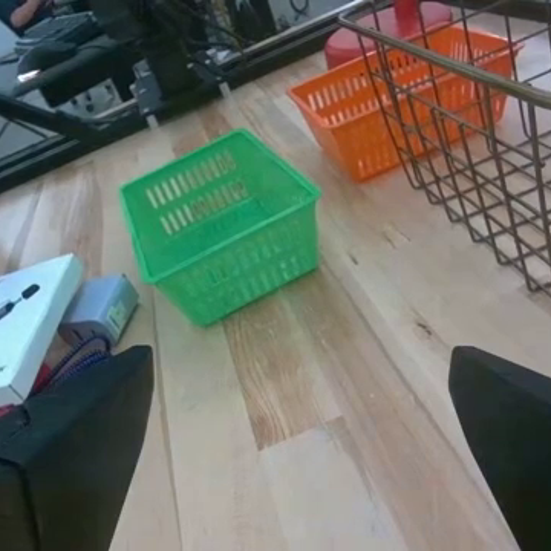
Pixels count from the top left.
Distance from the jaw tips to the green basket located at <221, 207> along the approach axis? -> 31.6cm
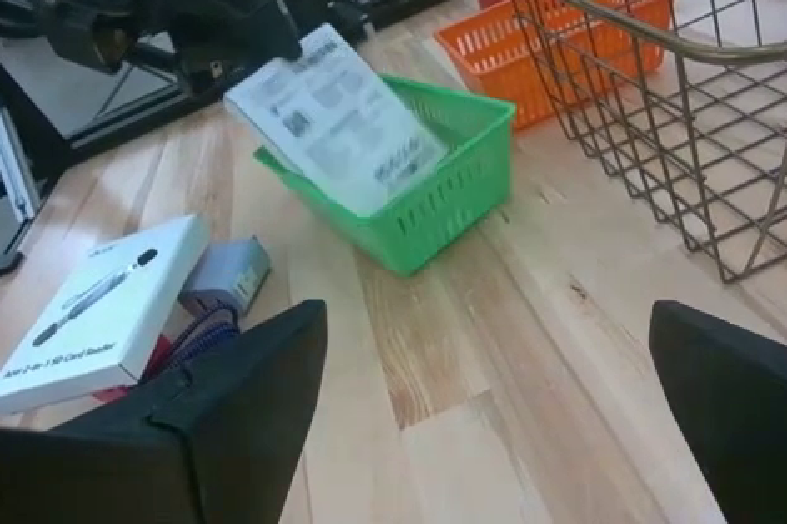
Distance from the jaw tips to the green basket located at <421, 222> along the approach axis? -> 18.6cm
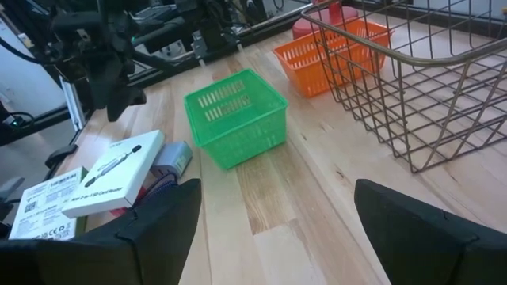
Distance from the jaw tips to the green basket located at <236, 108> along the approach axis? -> 31.5cm
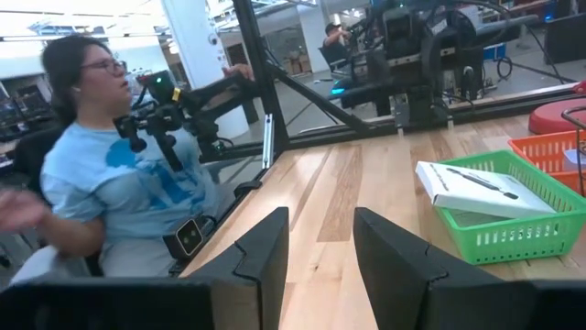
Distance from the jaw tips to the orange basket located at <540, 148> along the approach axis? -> 28.6cm
